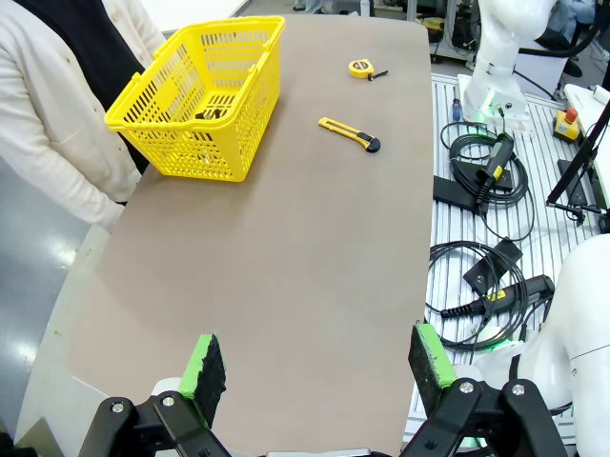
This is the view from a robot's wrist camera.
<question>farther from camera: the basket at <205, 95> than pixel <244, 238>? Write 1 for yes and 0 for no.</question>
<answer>1</answer>
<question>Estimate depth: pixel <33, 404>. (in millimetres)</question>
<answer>1240 mm</answer>
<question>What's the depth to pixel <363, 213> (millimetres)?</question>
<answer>590 mm</answer>
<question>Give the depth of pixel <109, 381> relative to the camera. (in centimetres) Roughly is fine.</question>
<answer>48 cm</answer>
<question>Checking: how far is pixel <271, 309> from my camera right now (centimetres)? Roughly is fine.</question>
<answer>52 cm</answer>
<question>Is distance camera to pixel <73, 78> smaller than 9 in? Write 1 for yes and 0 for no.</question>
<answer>0</answer>
